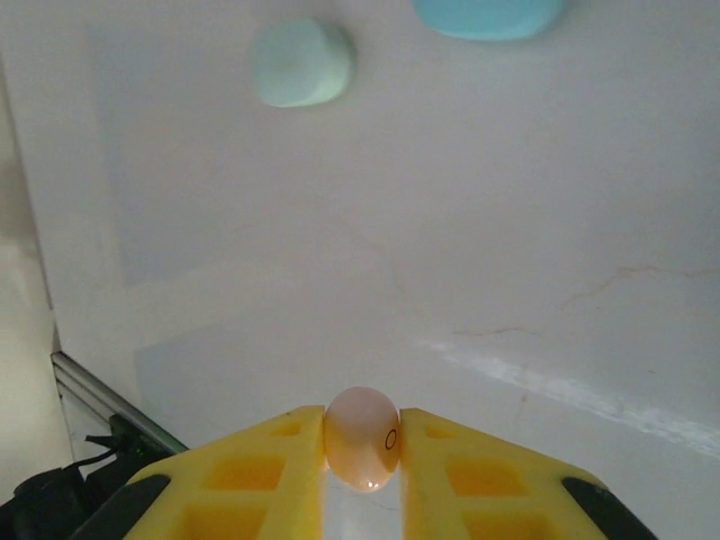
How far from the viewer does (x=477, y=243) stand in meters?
0.21

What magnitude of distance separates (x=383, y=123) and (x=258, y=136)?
9.8 centimetres

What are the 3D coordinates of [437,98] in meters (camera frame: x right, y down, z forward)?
(0.036, -0.079, 0.203)

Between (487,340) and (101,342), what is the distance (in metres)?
0.51

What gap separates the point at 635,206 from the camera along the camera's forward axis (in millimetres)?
164

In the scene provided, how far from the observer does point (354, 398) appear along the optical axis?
8.3 cm

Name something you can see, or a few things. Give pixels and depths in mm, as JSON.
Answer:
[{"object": "pink earbud", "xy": [362, 448], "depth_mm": 80}]

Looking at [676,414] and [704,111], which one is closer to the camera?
[704,111]

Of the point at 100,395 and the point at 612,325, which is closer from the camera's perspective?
the point at 612,325

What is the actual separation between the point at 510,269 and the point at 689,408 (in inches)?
3.36

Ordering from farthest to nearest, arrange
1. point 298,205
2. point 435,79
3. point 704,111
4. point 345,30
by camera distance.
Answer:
1. point 298,205
2. point 345,30
3. point 435,79
4. point 704,111

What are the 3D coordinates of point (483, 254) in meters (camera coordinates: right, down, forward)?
(0.058, -0.007, 0.206)

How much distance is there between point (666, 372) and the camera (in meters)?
0.17

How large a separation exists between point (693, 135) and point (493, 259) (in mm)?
86

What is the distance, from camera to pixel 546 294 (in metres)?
0.19

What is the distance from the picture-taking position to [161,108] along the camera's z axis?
34.5 centimetres

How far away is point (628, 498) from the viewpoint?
0.19m

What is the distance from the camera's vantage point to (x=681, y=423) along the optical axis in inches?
6.71
